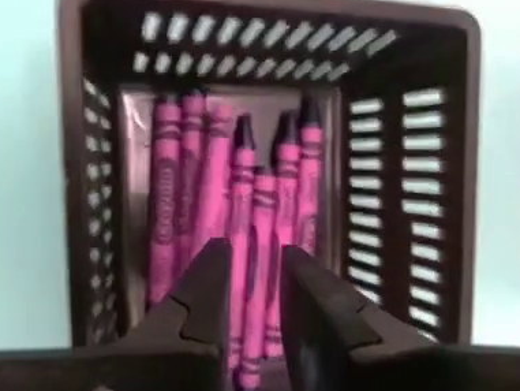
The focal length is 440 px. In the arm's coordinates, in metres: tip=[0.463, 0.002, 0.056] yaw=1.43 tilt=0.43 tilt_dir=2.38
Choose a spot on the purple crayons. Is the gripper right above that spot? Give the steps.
Purple crayons: pixel (184, 201)
Spot straight below the gripper: (206, 238)
Gap right in the image ≈ -0.012 m
Gap up in the image ≈ 0.014 m
Image right, in the arm's axes = (cos(yaw), sin(yaw)) = (cos(1.43), sin(1.43)) = (0.140, 0.990)
Image up, in the arm's axes = (-sin(yaw), cos(yaw)) = (-0.990, 0.140)
Move = gap right × image right + gap up × image up = -0.012 × (0.140, 0.990) + 0.014 × (-0.990, 0.140) = (-0.016, -0.010) m
Target = tip + move = (0.463, 0.002) + (-0.016, -0.010) = (0.447, -0.008) m
Length of the move = √((-0.016)² + (-0.010)²) = 0.019 m
Lined up (within 0.02 m)? 0.019 < 0.02, so yes
